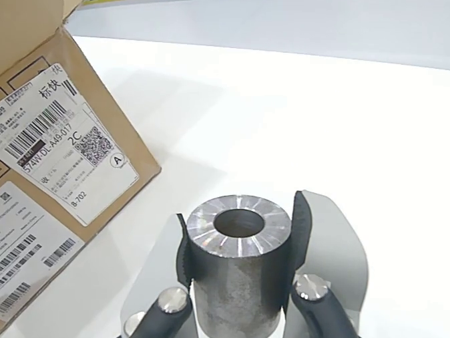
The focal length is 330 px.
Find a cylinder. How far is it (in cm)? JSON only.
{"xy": [242, 258], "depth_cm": 10.1}
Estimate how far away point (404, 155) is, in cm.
26.5
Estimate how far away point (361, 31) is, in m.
1.573
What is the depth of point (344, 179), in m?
0.270
